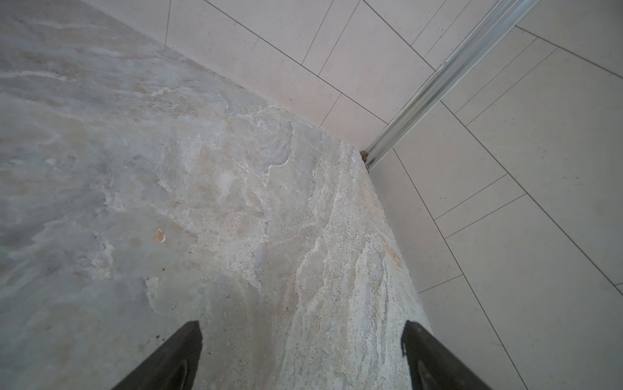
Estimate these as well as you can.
the spot at pixel (x=404, y=271) camera range = 335 mm.
the spot at pixel (x=533, y=75) distance to camera = 332 mm.
the spot at pixel (x=548, y=226) distance from lens = 277 mm.
camera-nearest of the spot at pixel (x=114, y=114) and the spot at pixel (x=50, y=198) = The spot at pixel (x=50, y=198).
the spot at pixel (x=393, y=141) observed depth = 523 mm.
the spot at pixel (x=93, y=155) distance to camera = 190 mm.
distance between the spot at pixel (x=533, y=75) and the spot at pixel (x=93, y=155) = 570 mm.
